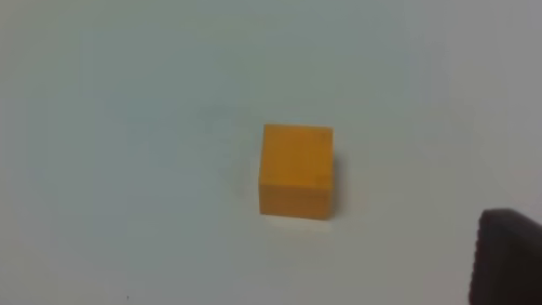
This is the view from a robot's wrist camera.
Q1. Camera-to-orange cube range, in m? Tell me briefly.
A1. Roughly 0.363 m.

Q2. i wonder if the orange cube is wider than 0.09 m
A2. no

